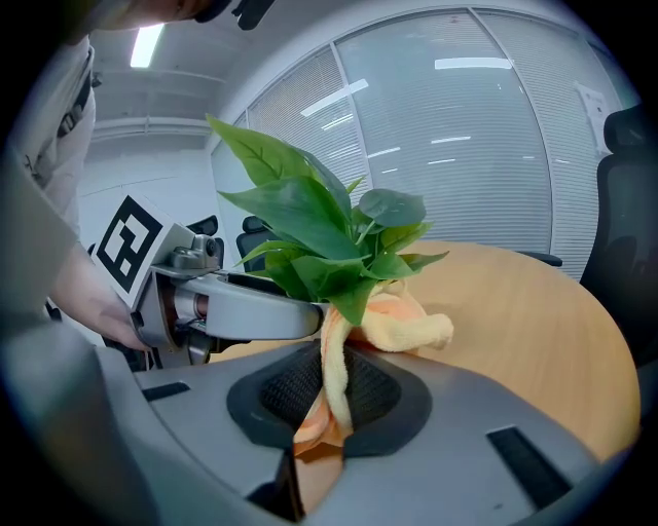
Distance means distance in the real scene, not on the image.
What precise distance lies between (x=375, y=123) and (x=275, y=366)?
117.3 centimetres

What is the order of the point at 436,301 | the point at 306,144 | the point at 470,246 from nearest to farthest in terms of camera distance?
1. the point at 436,301
2. the point at 470,246
3. the point at 306,144

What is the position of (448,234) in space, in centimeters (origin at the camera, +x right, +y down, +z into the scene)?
(66.6, -16.0, 75.6)

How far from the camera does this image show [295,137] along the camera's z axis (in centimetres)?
103.6

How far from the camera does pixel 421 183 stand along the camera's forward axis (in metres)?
0.752

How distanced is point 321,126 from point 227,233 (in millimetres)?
1922

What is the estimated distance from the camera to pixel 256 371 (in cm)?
6.4

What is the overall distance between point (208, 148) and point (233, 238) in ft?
5.447

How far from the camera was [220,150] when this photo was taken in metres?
1.626

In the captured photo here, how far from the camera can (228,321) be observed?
77 millimetres

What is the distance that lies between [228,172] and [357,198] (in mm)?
1804

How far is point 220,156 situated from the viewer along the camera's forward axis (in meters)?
1.655

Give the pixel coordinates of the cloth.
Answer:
(411,330)

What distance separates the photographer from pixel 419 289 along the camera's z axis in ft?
1.020

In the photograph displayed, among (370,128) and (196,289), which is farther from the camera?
(370,128)

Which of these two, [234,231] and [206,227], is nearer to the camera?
[206,227]

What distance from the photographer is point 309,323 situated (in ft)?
0.301

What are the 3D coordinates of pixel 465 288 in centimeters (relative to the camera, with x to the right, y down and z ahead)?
(27.6, 5.3, 26.1)
